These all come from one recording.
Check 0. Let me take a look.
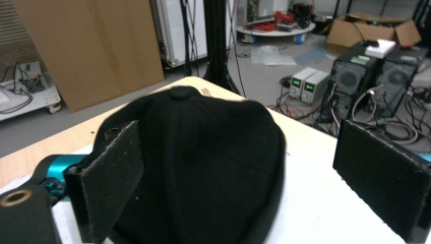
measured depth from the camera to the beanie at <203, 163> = 17.1 centimeters
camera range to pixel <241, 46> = 256.8 centimeters
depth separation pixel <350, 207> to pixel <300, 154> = 6.8 centimeters
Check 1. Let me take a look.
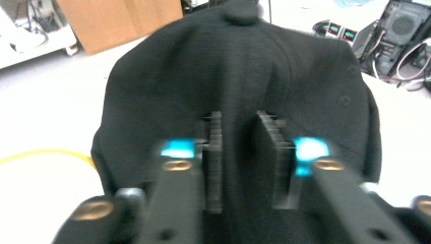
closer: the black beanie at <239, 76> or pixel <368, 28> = the black beanie at <239, 76>
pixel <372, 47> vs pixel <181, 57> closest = pixel <181, 57>
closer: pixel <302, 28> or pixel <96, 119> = pixel <96, 119>
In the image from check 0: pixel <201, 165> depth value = 16.9 centimeters
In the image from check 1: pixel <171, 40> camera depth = 15.0 centimeters
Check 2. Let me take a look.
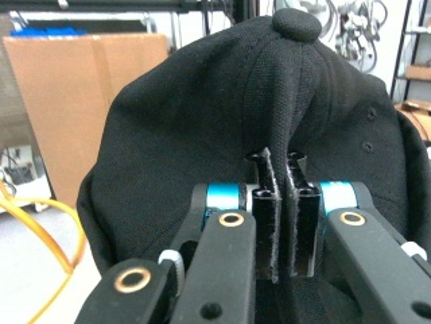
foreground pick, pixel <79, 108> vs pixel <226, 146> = pixel <226, 146>
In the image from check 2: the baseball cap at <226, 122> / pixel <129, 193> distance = 6.6 centimeters
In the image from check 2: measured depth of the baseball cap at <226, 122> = 15.2 centimeters
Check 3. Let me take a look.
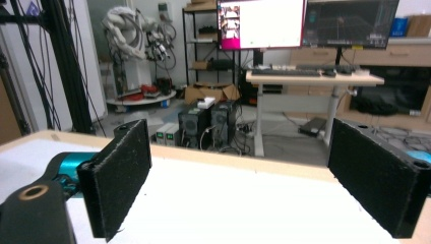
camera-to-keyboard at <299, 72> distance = 148.7 centimeters
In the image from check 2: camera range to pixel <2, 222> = 171.7 centimeters
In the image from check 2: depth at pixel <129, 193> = 16.5 centimeters
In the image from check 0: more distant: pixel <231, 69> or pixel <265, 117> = pixel <231, 69>
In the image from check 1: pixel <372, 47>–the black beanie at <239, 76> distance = 133.3 centimeters
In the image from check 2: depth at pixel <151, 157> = 16.6 centimeters
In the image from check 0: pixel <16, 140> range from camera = 137.6 centimeters
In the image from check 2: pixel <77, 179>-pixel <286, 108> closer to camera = pixel <286, 108>
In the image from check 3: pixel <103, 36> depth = 295.0 centimeters
